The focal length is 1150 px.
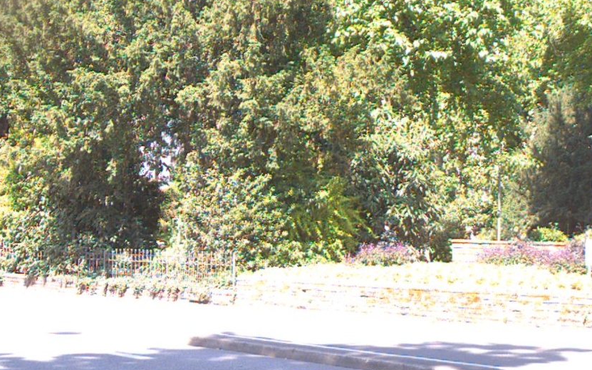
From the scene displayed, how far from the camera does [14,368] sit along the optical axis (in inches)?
474

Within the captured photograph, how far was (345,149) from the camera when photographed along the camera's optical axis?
24585 millimetres

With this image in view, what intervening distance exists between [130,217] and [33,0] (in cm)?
539

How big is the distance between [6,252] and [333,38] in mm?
9351

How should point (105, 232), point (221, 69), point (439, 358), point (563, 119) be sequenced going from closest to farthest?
point (439, 358) < point (221, 69) < point (105, 232) < point (563, 119)

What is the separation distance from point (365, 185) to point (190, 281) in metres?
5.27

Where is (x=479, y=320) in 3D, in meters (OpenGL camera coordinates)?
(2.92, -2.06, -18.56)

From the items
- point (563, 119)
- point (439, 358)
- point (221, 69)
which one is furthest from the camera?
point (563, 119)

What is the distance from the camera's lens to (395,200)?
86.3ft

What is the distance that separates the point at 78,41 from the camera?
75.3ft

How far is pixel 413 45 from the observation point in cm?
2871

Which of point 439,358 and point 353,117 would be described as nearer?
point 439,358

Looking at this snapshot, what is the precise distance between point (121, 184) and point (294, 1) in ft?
17.2

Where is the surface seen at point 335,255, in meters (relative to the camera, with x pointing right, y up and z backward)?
(0.88, -1.49, -25.76)

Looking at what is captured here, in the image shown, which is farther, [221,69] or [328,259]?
[328,259]

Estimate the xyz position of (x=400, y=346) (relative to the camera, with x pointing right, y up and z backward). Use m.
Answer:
(1.31, -1.94, -14.60)

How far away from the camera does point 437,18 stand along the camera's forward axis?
28793 mm

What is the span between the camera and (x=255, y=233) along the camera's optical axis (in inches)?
918

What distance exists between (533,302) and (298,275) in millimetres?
4927

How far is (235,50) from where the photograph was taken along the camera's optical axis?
75.6ft

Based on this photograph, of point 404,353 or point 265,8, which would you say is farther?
point 265,8

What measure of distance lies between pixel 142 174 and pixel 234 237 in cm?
506

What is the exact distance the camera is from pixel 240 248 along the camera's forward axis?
75.3ft
